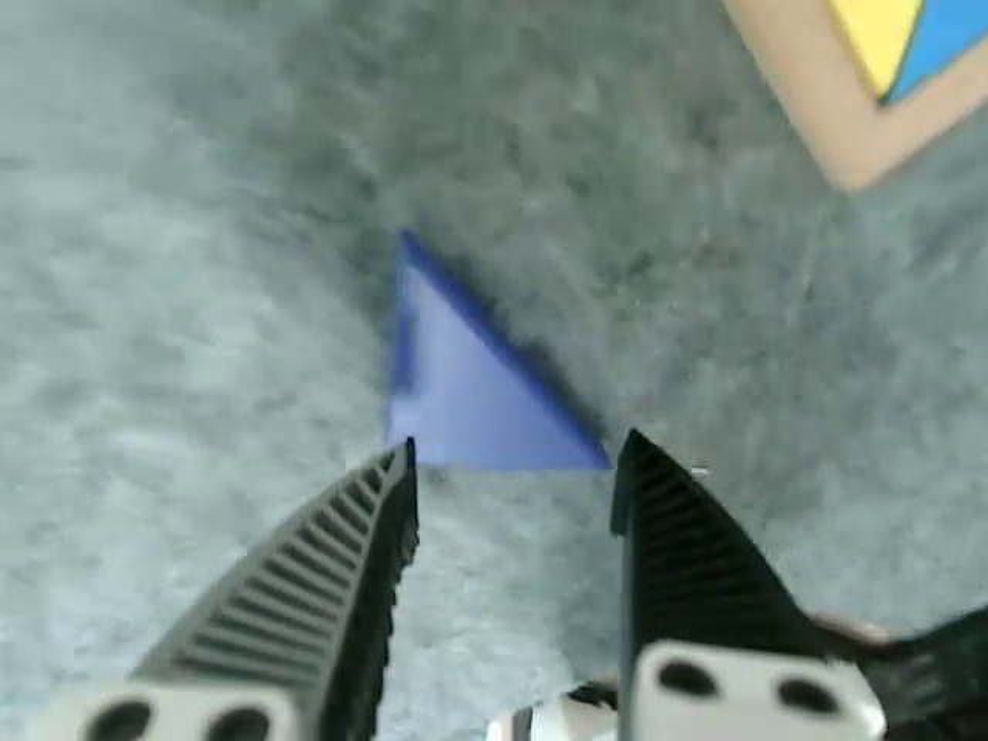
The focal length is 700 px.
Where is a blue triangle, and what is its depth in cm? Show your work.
Position in the image: (474, 408)
Endpoints: (410, 436), (511, 346)
Apparent size = √((511 − 410)² + (436 − 346)²) = 135 px
True size ≈ 2.8 cm
Depth = focal length × true size / apparent size = 700 × 2.8 / 135 = 14.5 cm
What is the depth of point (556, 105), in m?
0.11
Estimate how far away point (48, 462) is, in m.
0.15
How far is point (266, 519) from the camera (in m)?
0.16
